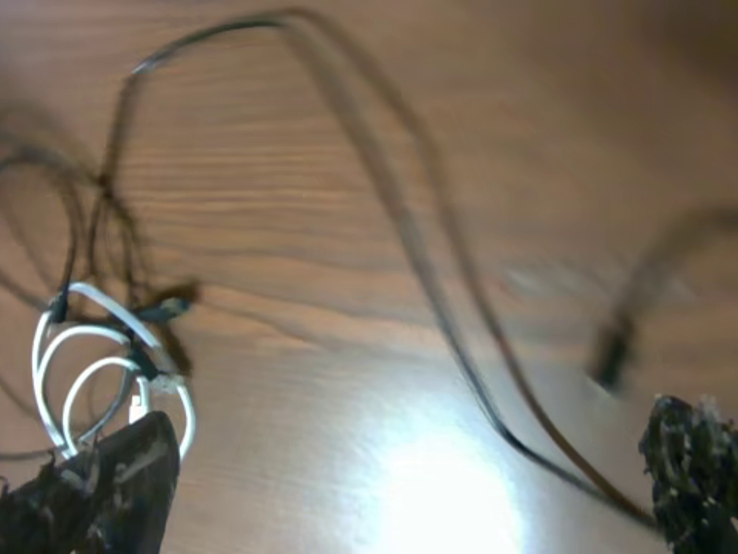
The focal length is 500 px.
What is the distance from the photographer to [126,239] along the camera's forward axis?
33.5 centimetres

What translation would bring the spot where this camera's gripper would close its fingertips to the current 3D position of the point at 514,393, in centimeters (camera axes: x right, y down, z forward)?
(6.7, 2.3, 14.9)

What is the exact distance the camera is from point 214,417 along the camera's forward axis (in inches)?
12.59

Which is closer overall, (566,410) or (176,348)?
(566,410)

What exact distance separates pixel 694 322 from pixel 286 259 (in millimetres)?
207

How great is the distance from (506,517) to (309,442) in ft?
0.381

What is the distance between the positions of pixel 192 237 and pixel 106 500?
0.249 meters

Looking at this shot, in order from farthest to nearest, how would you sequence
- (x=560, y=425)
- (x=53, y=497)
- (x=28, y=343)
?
(x=28, y=343) → (x=560, y=425) → (x=53, y=497)

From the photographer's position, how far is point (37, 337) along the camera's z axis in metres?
0.376

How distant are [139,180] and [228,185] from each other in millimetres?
69

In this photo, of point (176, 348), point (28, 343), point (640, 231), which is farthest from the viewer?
point (28, 343)

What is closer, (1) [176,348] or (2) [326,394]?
(2) [326,394]

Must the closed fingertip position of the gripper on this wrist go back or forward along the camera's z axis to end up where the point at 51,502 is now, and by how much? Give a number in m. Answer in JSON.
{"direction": "back", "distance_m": 0.027}

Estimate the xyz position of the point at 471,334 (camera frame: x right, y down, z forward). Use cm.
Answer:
(5.2, 2.9, 25.0)

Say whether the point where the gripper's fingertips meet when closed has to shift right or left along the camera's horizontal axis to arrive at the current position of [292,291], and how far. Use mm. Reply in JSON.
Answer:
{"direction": "left", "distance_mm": 48}

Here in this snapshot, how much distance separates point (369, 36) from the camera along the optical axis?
0.257m

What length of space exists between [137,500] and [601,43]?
0.239m

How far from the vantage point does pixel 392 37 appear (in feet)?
0.829

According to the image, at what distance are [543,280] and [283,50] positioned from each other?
18.7 centimetres

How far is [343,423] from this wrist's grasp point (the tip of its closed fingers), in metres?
0.196

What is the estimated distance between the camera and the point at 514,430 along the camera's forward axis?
0.806 feet

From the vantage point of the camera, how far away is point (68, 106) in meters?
0.345

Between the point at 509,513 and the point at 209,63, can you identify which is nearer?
the point at 509,513

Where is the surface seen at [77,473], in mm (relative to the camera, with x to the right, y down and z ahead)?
(-42, 28, 73)

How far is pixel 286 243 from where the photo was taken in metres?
0.288

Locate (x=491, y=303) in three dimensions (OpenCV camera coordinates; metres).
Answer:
(0.061, 0.013, 0.245)

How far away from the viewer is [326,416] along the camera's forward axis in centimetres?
28.8
